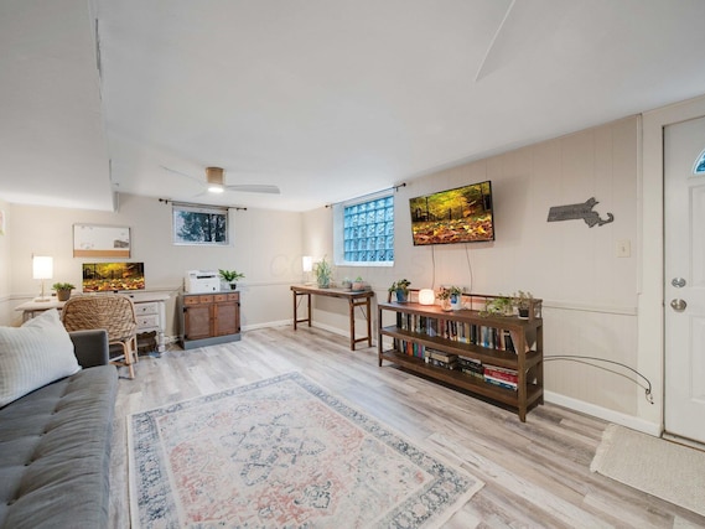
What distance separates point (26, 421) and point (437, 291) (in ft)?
10.7

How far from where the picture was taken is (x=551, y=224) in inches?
103

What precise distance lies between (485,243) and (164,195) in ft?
14.1

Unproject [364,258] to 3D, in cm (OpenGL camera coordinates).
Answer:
(19, 10, -478)

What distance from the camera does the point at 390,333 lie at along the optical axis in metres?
3.37

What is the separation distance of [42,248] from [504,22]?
17.2 ft

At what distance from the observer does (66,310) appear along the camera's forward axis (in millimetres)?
2837

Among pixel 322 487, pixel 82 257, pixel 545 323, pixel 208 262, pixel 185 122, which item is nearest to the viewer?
pixel 322 487

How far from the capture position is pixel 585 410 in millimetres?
2449

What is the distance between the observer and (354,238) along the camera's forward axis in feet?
16.3

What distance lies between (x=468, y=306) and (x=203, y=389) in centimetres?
275

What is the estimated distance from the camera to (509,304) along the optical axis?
272 centimetres

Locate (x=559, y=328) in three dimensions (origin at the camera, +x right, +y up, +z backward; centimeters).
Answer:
(174, -54, -260)

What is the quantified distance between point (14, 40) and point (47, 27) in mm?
173

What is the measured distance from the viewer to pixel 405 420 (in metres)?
2.34

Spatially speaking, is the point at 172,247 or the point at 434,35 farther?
the point at 172,247

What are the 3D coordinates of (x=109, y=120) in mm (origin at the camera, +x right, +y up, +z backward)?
(-1656, 978, -2040)

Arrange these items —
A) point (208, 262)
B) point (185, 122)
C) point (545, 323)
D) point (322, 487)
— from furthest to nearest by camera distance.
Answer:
point (208, 262)
point (545, 323)
point (185, 122)
point (322, 487)

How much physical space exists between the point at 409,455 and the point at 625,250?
212cm

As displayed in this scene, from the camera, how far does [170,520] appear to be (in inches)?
56.4

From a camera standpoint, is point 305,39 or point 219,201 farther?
point 219,201

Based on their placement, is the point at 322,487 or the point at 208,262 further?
the point at 208,262

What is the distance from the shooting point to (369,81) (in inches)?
66.8
